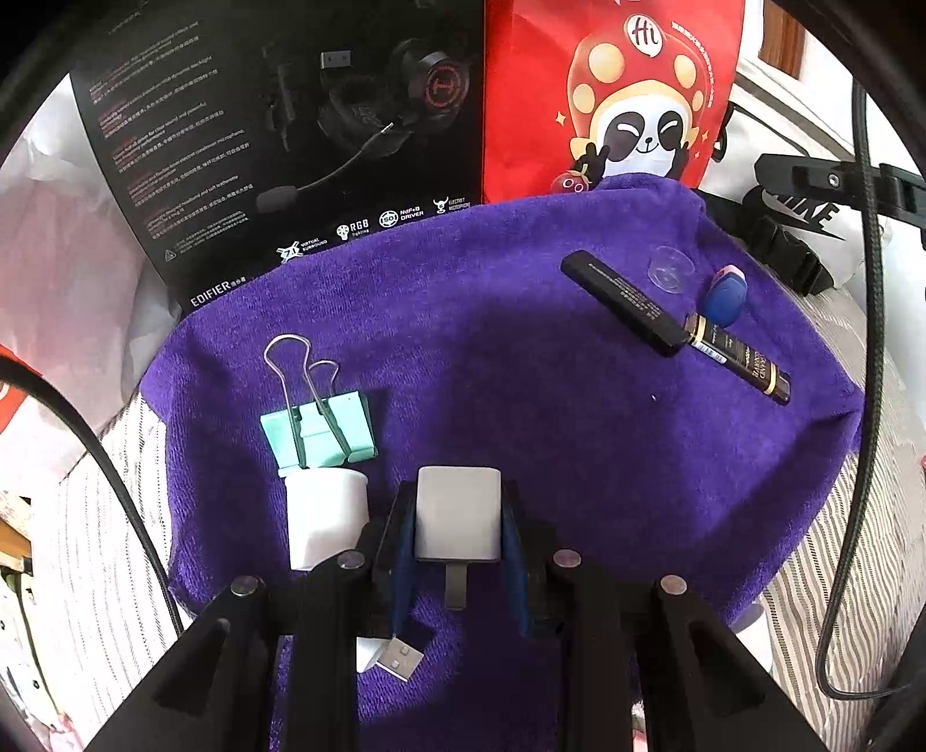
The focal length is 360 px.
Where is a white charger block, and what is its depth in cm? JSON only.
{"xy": [458, 513], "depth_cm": 10.1}
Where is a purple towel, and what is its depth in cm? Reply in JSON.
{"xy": [521, 347], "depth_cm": 16.0}
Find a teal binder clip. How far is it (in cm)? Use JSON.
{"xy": [318, 431], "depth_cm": 12.5}
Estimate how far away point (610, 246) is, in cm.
19.6
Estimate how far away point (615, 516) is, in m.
0.123
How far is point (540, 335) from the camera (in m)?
0.164
